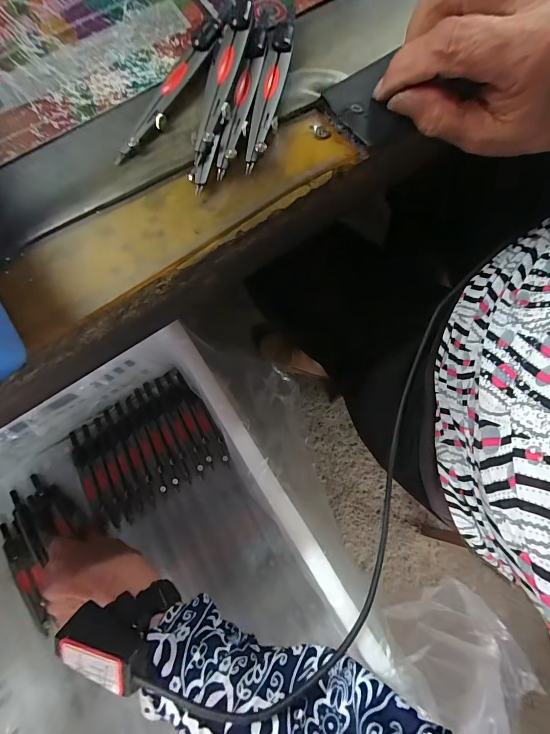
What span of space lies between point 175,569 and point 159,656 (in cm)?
11.1

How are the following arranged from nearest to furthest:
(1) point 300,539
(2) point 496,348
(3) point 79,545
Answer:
(2) point 496,348
(1) point 300,539
(3) point 79,545

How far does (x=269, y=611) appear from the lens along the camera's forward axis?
0.347 meters

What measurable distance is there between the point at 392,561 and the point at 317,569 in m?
0.595

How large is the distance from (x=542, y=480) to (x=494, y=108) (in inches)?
7.70

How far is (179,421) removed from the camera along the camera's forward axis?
39.8 centimetres

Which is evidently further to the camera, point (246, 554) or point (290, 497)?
point (246, 554)

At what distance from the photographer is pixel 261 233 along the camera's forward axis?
0.196 m

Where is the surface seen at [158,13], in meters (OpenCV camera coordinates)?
(-0.079, -0.239, 0.221)

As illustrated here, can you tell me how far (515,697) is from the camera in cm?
38.6

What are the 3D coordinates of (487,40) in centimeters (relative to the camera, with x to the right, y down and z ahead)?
(9.6, -14.6, 14.7)

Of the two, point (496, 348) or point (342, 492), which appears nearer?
point (496, 348)

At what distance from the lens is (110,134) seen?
0.198 m

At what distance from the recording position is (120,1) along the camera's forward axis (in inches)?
8.85

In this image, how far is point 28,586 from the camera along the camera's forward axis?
1.182 ft

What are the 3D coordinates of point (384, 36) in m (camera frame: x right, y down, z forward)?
(0.073, -0.219, 0.217)

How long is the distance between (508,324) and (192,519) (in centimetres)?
36.2

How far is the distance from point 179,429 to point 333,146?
1.071 ft

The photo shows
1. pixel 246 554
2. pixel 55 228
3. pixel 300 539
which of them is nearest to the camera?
pixel 55 228

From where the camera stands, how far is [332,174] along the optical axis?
0.630ft

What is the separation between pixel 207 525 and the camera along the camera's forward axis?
0.376 meters

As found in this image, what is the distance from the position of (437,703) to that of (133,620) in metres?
0.244

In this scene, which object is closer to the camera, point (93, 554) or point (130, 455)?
point (93, 554)
